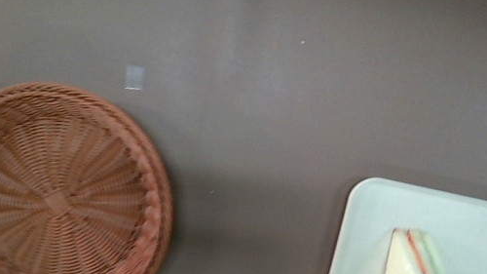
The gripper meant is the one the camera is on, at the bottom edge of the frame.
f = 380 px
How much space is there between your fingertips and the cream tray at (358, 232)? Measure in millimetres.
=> 393
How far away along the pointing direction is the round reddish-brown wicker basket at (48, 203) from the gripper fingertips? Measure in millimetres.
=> 317
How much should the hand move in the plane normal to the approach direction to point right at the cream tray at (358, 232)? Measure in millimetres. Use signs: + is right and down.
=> [203, 112]
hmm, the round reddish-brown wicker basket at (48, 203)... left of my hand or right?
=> left
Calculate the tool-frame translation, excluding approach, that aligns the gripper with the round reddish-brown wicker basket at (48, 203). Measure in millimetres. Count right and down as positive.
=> [-202, 71]
